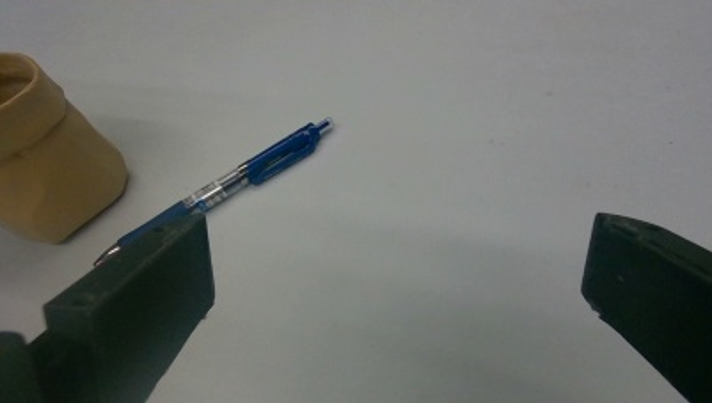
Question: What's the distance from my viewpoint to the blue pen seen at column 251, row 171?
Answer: 21.6 cm.

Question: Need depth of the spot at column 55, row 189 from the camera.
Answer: 20.2 cm.

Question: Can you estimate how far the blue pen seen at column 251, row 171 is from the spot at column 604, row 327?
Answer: 18.1 cm.

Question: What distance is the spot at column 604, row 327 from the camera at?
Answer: 14.7 cm.

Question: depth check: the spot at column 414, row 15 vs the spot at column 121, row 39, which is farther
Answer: The spot at column 121, row 39.

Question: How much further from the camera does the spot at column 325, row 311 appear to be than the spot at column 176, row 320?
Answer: 9.6 cm.

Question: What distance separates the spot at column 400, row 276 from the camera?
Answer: 17.3 cm.

